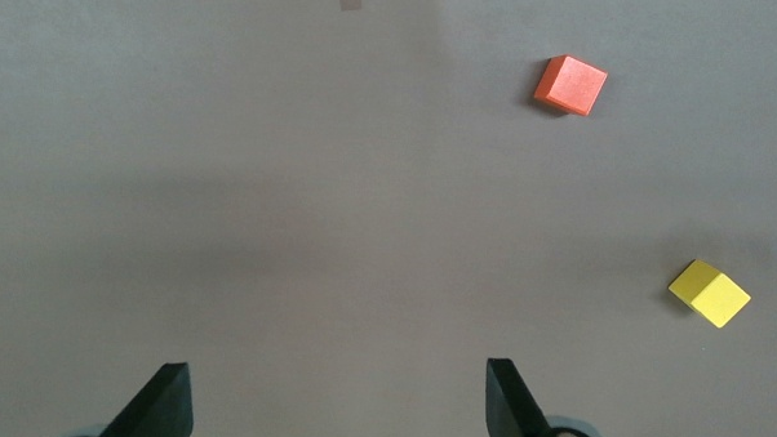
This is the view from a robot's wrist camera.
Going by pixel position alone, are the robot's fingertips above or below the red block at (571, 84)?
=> below
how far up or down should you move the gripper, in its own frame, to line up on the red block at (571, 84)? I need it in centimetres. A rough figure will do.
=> up 13 cm
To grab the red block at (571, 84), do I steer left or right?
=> right
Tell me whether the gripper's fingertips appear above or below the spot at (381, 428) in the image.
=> above
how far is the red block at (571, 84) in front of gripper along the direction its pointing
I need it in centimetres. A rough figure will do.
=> 37 cm
